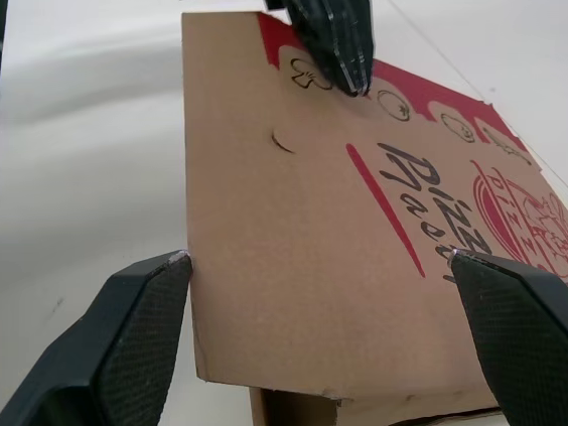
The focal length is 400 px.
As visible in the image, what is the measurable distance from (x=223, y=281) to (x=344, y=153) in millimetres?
70

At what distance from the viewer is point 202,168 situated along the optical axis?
4.60 inches

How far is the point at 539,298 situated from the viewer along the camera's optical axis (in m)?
0.07

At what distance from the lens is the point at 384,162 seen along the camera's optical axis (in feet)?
0.49

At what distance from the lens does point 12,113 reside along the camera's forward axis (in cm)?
30.5

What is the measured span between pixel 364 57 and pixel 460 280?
0.10 m

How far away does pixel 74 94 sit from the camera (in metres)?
0.33

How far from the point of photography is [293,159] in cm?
13.2

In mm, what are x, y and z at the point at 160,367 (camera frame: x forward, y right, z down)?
(78, -25, 31)

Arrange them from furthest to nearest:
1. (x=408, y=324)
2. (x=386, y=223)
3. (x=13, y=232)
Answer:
(x=13, y=232) → (x=386, y=223) → (x=408, y=324)

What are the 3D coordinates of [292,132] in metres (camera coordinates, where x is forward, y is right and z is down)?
(0.140, 0.003, -0.028)

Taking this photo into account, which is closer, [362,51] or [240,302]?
[240,302]

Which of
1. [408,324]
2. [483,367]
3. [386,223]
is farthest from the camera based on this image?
[386,223]

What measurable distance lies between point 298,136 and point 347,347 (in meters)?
0.08

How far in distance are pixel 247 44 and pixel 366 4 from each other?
5.1 cm

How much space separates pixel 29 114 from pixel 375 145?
0.925 feet

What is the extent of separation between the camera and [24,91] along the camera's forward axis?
322 mm

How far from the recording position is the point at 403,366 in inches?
3.86

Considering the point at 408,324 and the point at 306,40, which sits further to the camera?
the point at 306,40

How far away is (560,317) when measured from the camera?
0.207ft

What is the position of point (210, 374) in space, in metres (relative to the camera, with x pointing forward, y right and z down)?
(0.084, -0.016, 0.035)

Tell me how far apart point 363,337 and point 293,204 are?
0.142 feet
